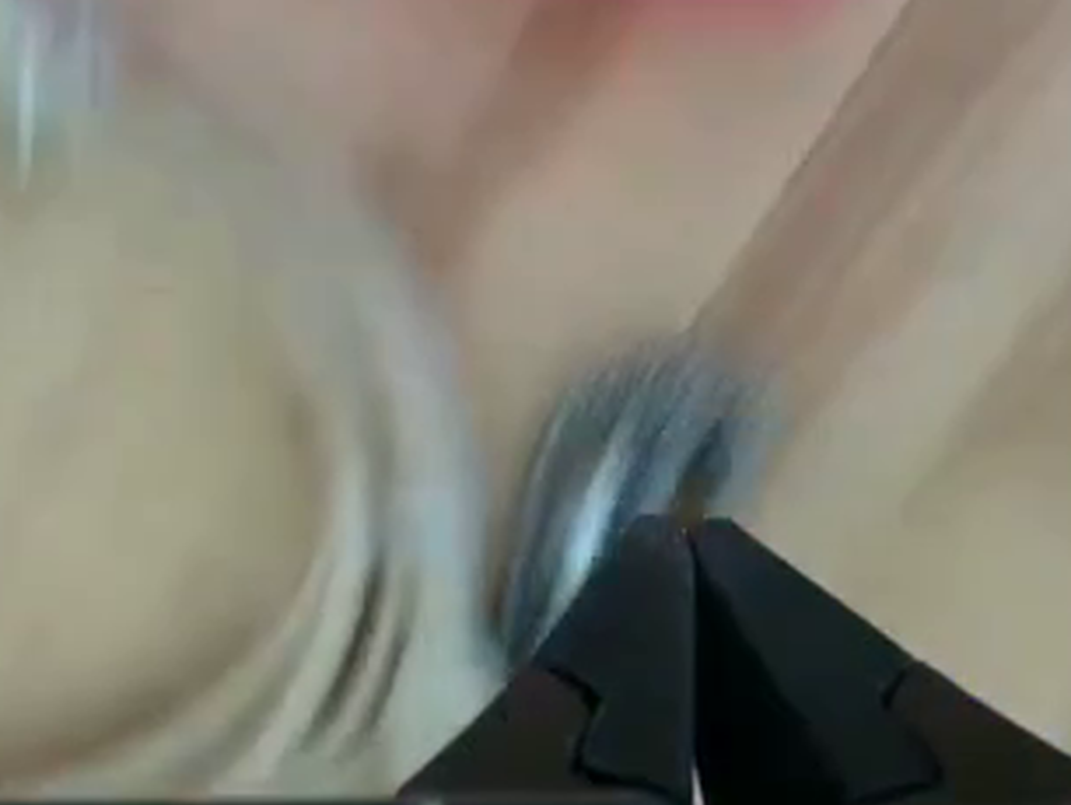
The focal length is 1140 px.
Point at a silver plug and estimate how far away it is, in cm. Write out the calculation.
Position in the image: (617, 449)
Opposite edges: (499, 562), (743, 375)
Size in pixels = sqrt((743 - 499)^2 + (562 - 375)^2) = 307 px
Actual size ≈ 5.1 cm
Depth = focal length * actual size / size in pixels = 1140 * 5.1 / 307 = 18.9 cm
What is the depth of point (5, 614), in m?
0.182
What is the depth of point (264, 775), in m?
0.186
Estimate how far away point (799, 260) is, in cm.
18.7
